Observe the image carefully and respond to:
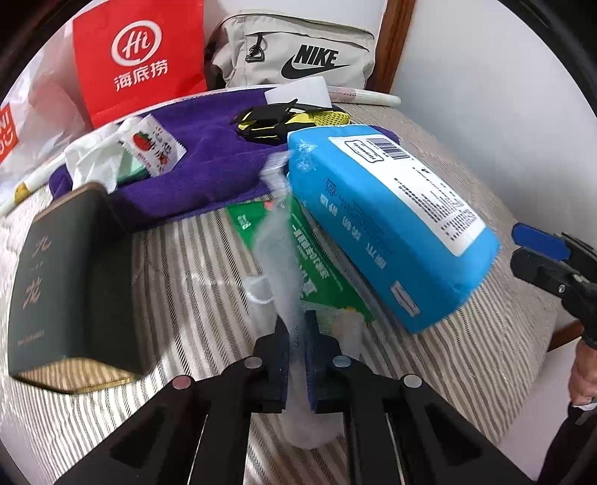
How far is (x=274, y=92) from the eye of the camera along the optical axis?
230mm

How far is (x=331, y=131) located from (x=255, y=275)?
0.120 meters

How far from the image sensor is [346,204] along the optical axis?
0.132 meters

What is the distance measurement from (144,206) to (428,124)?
657mm

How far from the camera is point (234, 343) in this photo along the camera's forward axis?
0.396 ft

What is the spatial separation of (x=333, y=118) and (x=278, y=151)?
66mm

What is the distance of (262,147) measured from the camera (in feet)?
0.669

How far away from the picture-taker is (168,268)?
0.143 meters

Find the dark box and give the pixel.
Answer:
[75,269]

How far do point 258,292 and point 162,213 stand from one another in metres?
0.097

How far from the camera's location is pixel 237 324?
0.418ft

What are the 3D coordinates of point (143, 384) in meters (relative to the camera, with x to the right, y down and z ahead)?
(-0.089, 0.074, 0.097)

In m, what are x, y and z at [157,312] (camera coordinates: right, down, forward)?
(-0.088, 0.034, 0.125)

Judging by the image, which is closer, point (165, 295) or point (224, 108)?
point (165, 295)

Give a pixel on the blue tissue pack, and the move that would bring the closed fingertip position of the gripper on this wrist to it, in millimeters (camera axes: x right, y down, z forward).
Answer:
(392, 224), offset (49, -52, -23)

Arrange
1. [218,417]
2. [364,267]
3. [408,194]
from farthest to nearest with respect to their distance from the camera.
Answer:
[364,267] → [408,194] → [218,417]

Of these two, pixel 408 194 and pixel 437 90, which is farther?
pixel 437 90

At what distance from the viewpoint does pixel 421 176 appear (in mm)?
133

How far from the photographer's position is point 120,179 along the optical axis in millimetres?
149
